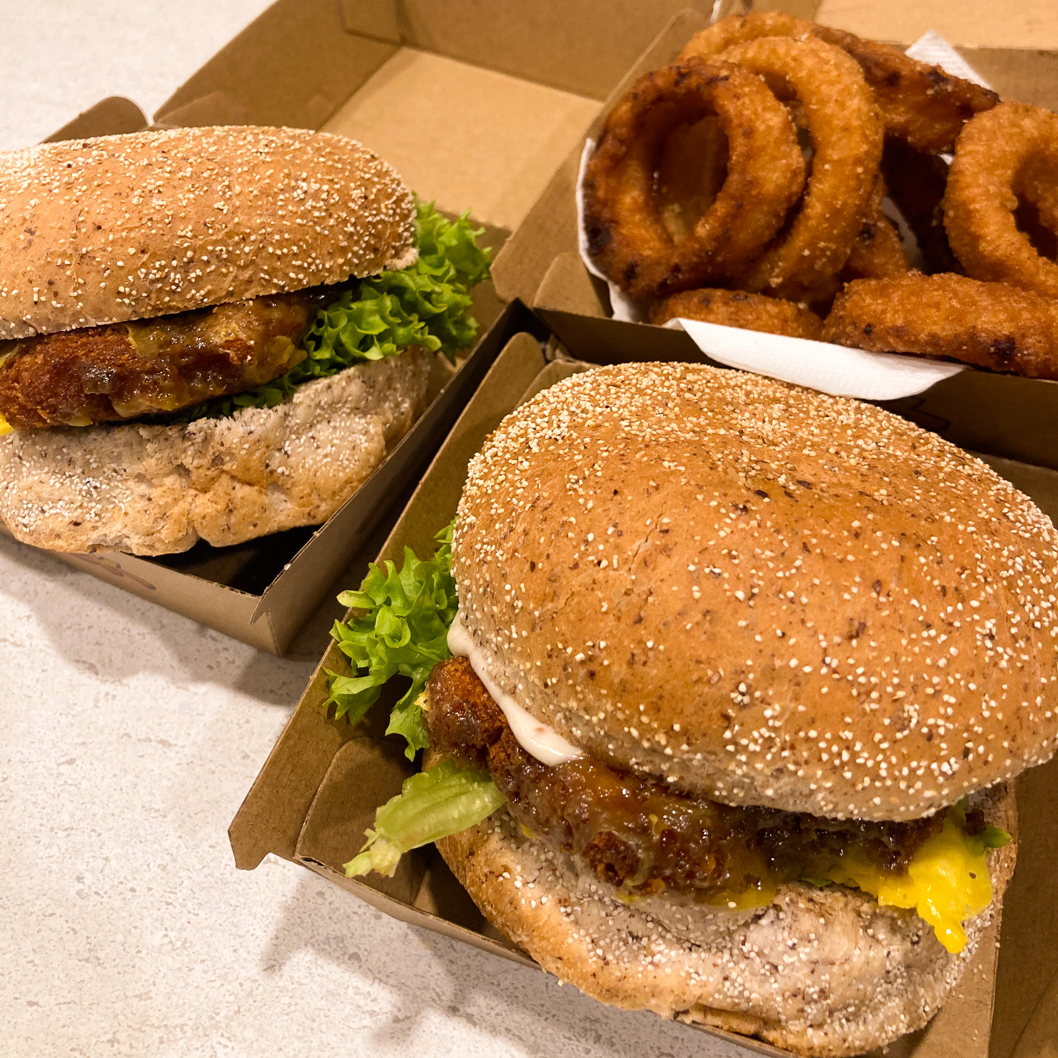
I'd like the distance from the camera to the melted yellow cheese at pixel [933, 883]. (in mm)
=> Roughly 197 millimetres
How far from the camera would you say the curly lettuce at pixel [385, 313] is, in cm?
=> Roughly 26.4 centimetres
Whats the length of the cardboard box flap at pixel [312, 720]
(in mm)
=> Roughly 123 millimetres
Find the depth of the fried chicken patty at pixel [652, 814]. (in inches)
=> Roughly 7.6 inches
